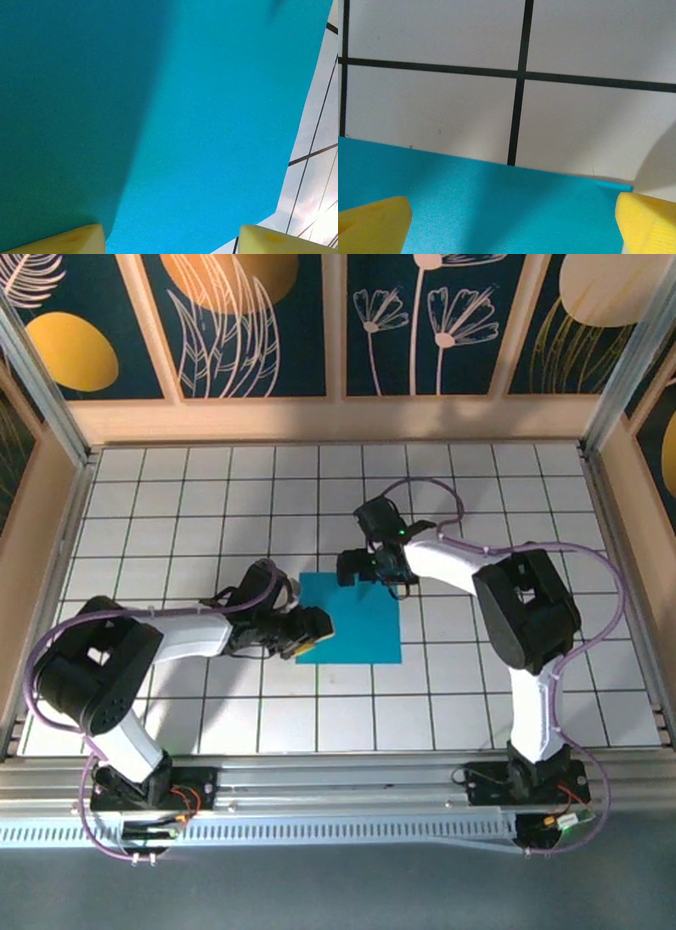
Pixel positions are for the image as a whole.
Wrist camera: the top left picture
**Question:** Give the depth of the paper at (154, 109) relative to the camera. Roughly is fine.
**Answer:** About 9cm.

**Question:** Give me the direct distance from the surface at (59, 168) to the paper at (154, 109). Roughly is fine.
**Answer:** About 4cm.

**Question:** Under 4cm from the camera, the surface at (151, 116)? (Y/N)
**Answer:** N.

